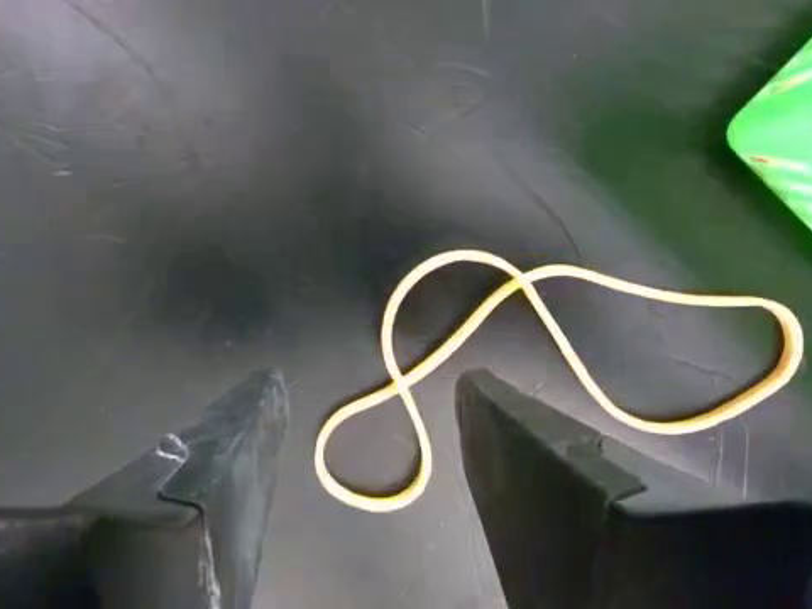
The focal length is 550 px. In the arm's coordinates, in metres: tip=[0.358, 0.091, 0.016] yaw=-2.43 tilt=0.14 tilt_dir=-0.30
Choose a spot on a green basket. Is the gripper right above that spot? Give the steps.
Green basket: at (801, 127)
Spot straight below the gripper: (379, 359)
Offset right in the image ≈ 0.073 m
Offset up in the image ≈ 0.052 m
Image right, in the arm's axes = (cos(yaw), sin(yaw)) = (cos(-2.43), sin(-2.43)) = (-0.757, -0.653)
Image up, in the arm's axes = (-sin(yaw), cos(yaw)) = (0.653, -0.757)
Move = offset right * image right + offset up * image up = 0.073 * (-0.757, -0.653) + 0.052 * (0.653, -0.757) = (-0.021, -0.087) m
New position = tip + move = (0.358, 0.091) + (-0.021, -0.087) = (0.337, 0.004) m
Length of the move = sqrt((-0.021)^2 + (-0.087)^2) = 0.089 m
Lined up (within 0.02 m)? 0.089 >= 0.02, so no
